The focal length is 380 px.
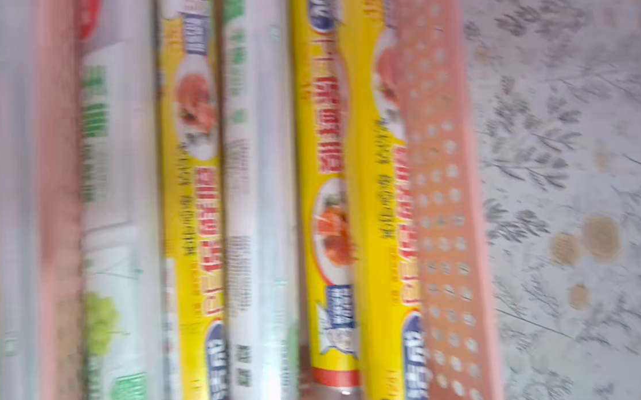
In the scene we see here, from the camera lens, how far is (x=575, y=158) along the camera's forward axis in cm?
38.8

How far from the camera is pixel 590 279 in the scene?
1.251ft

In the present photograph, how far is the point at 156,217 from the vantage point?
0.761 feet

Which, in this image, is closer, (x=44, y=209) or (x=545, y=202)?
(x=44, y=209)

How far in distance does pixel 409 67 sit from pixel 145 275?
0.223 m

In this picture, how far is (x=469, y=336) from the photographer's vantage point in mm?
256

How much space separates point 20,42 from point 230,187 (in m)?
0.155

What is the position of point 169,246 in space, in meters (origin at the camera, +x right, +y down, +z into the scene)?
(-0.097, 0.028, 0.231)

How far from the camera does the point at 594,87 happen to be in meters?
0.404

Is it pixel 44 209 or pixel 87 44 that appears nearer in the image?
pixel 44 209

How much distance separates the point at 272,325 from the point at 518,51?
31.5 centimetres

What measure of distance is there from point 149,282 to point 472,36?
328 mm

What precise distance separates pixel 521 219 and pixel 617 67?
175mm

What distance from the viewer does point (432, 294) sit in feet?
0.894

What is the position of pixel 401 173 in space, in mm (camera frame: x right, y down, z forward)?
(47, -15, 249)

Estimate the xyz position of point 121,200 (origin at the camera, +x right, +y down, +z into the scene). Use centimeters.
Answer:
(-12.0, 0.0, 21.3)

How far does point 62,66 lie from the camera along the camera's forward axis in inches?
7.95

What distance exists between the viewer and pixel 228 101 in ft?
0.812

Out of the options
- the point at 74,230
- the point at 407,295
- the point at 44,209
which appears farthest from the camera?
the point at 407,295

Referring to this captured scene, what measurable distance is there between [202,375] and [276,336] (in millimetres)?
50

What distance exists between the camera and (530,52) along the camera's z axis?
384mm

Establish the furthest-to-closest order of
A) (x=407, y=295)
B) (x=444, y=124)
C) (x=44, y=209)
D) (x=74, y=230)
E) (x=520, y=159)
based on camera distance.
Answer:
(x=520, y=159)
(x=444, y=124)
(x=407, y=295)
(x=74, y=230)
(x=44, y=209)

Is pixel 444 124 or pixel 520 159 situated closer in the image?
pixel 444 124
